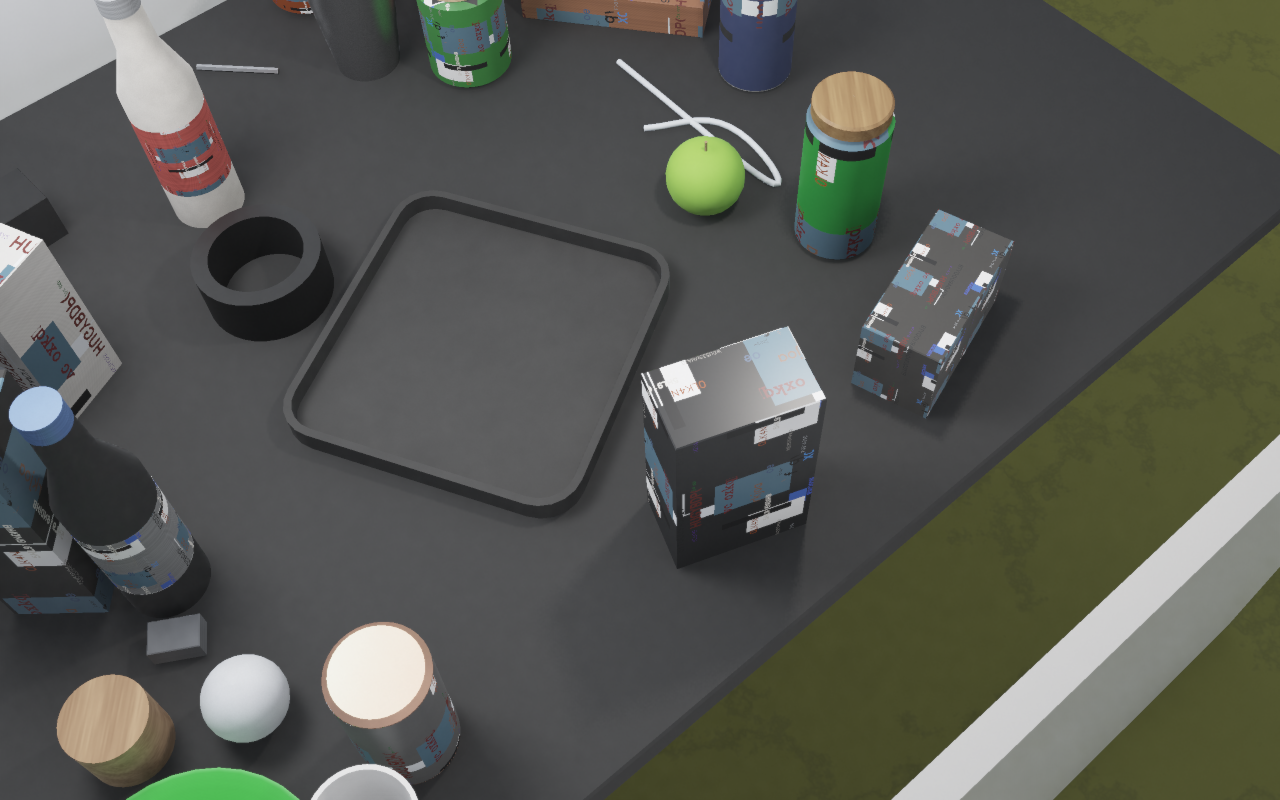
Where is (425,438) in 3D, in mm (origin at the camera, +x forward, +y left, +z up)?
(1003, 163, -29)

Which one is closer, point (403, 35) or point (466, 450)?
point (466, 450)

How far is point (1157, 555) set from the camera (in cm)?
65.8

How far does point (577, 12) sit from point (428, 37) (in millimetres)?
151

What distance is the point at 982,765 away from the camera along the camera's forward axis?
60.4 centimetres

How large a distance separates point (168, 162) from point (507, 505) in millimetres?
397

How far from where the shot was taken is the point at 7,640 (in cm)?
92.7

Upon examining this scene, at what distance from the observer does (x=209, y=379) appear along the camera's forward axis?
3.415 feet

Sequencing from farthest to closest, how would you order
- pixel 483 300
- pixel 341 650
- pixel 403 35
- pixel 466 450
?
pixel 403 35 → pixel 483 300 → pixel 466 450 → pixel 341 650

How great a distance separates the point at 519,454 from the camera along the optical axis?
3.257 feet

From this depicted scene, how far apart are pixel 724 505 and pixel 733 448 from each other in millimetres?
73

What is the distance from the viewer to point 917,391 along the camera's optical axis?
98.1 centimetres

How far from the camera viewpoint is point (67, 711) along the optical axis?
0.844 metres

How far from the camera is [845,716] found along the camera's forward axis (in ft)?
5.118

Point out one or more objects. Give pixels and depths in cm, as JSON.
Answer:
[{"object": "can", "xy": [392, 700], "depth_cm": 76.9}, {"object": "cylinder", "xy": [116, 731], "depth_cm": 83.6}]

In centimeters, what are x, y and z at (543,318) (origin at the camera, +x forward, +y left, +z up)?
(106.0, 7.7, 6.5)

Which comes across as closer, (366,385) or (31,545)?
(31,545)

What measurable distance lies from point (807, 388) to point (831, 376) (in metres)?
0.212
